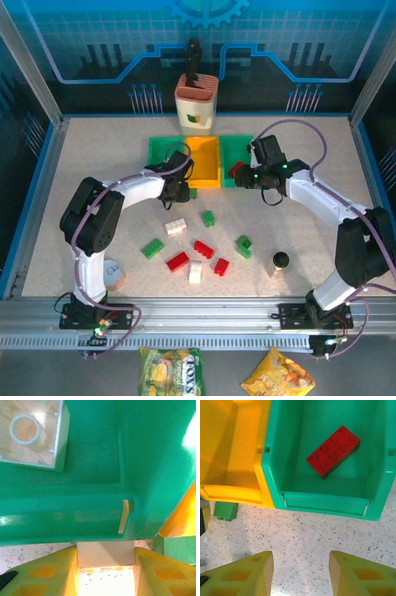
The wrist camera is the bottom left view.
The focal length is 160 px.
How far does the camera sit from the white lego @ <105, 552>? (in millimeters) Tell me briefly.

The white lego @ <105, 552> sits 84 mm from the camera.

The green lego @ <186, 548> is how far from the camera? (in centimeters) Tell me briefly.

The green lego @ <186, 548> sits 8.5 cm from the camera.

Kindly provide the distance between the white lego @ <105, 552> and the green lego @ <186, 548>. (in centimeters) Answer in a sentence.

The segment joining the white lego @ <105, 552> and the green lego @ <186, 548> has a length of 4.5 cm.

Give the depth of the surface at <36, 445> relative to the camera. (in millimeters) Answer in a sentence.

The surface at <36, 445> lies at roughly 72 mm from the camera.

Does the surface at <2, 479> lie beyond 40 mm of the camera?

yep

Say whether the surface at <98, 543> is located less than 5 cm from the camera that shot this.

nope

